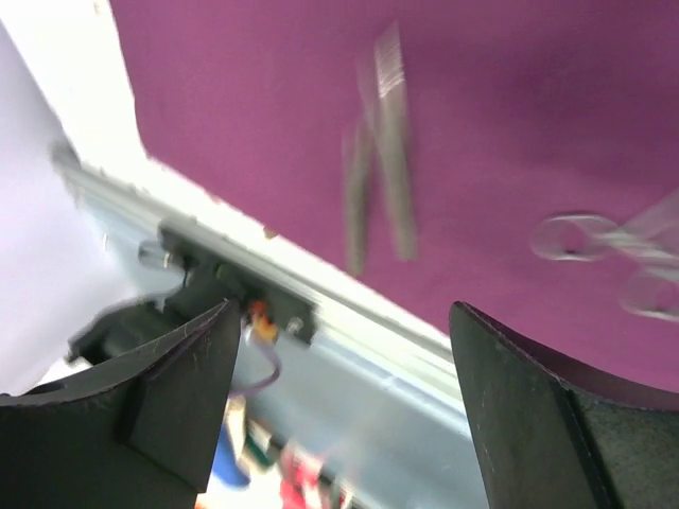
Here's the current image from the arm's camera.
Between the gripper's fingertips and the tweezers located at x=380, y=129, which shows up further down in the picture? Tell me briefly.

In the picture, the gripper's fingertips appear further down.

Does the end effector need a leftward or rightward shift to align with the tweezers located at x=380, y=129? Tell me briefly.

Right.

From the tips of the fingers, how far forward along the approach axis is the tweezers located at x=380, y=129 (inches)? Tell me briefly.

About 4.2 inches.

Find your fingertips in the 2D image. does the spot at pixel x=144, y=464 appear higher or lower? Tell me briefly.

In the 2D image, the spot at pixel x=144, y=464 appears lower than the fingertips.

